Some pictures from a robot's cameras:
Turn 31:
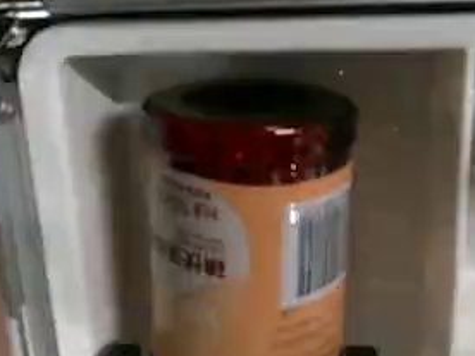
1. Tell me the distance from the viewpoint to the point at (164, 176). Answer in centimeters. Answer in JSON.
{"estimate_cm": 12.3}
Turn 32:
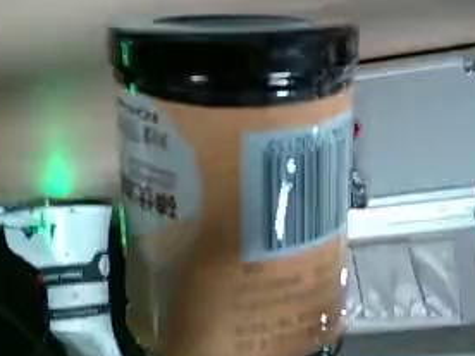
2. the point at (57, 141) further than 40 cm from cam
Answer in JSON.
{"estimate": true}
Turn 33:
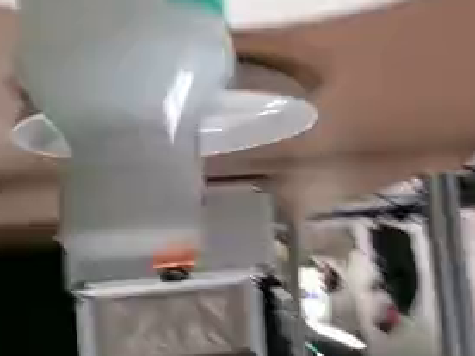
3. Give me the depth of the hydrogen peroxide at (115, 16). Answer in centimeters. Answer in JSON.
{"estimate_cm": 13.2}
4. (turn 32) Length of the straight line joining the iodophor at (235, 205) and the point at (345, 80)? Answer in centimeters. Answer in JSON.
{"estimate_cm": 2.7}
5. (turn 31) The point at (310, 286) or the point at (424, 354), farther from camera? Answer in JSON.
{"estimate": "point at (424, 354)"}
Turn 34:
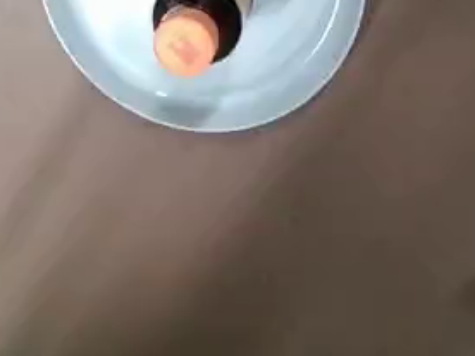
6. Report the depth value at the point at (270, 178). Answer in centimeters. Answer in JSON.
{"estimate_cm": 45.1}
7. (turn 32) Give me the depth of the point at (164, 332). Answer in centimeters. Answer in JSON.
{"estimate_cm": 12.0}
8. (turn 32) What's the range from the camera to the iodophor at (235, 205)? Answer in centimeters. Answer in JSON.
{"estimate_cm": 10.8}
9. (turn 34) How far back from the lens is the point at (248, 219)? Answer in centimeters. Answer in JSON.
{"estimate_cm": 47.1}
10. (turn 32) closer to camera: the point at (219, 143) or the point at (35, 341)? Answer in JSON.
{"estimate": "point at (219, 143)"}
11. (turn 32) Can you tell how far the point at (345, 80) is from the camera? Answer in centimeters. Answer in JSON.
{"estimate_cm": 10.8}
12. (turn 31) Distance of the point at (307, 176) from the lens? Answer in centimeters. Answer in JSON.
{"estimate_cm": 11.7}
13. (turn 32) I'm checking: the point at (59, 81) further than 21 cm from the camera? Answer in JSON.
{"estimate": true}
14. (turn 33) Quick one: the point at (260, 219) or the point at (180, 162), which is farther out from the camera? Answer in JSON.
{"estimate": "point at (260, 219)"}
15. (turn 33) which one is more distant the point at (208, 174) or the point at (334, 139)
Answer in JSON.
{"estimate": "point at (208, 174)"}
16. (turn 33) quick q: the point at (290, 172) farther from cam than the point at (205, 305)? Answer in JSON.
{"estimate": false}
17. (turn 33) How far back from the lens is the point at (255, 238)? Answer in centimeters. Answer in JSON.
{"estimate_cm": 80.8}
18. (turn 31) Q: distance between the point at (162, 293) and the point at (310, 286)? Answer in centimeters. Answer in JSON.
{"estimate_cm": 2.9}
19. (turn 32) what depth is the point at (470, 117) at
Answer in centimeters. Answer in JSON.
{"estimate_cm": 49.4}
